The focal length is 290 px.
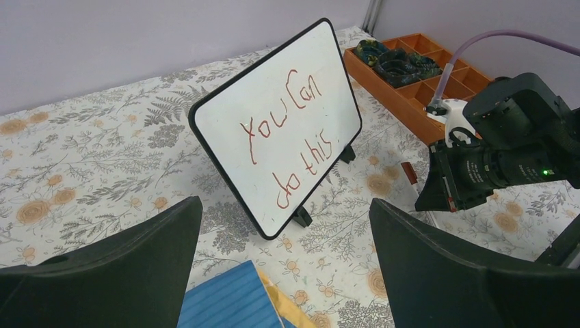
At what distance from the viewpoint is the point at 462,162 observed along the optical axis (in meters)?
0.381

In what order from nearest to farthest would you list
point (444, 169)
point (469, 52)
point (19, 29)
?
point (444, 169) < point (19, 29) < point (469, 52)

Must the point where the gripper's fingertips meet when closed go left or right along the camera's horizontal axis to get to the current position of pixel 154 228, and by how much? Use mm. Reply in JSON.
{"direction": "left", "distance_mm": 44}

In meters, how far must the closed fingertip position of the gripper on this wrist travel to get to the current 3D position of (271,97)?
0.262

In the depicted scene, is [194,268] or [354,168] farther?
[354,168]

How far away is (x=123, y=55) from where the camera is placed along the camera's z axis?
576 millimetres

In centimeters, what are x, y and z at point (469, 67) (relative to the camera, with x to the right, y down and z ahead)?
(43.2, -24.1, 70.6)

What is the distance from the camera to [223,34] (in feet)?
2.196

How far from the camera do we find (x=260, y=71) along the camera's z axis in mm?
369

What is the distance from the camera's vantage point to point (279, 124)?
1.313 ft

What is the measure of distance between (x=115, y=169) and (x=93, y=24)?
0.266 m

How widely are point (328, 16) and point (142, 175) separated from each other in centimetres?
64.9

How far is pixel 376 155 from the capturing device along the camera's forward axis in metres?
0.560

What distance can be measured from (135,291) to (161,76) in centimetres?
65.2

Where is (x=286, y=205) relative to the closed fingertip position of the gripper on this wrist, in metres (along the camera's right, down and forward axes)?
(-0.004, 0.036, 0.273)

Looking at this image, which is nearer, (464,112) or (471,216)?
(464,112)

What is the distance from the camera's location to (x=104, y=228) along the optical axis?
1.365 ft

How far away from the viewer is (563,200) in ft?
1.758

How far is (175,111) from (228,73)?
0.540 ft

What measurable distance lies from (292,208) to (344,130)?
0.578 feet

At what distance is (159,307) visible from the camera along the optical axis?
0.326ft

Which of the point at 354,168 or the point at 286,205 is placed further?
the point at 354,168

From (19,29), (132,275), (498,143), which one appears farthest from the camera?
(19,29)

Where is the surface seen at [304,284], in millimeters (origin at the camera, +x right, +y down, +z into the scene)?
(17, 158, 395)

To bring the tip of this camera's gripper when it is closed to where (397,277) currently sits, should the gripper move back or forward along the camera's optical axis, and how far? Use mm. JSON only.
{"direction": "back", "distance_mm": 37}

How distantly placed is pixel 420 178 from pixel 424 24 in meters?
0.491

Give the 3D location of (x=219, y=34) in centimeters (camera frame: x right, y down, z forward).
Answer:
(-16.3, -30.2, 66.5)
